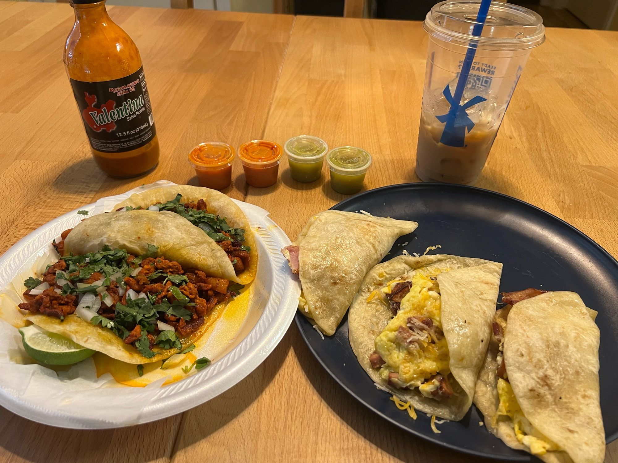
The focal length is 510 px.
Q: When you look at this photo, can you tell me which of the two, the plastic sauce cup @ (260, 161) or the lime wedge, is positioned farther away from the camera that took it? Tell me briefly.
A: The plastic sauce cup, it's more distant.
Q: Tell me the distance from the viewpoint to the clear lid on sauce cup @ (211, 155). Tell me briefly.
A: I'd estimate 19.5 inches.
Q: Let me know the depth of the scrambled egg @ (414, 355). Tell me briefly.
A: It's roughly 13.4 inches from the lens.
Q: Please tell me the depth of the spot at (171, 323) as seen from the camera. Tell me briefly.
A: About 14.0 inches from the camera.
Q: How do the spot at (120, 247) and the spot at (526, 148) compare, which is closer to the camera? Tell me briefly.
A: The spot at (120, 247) is the nearer one.
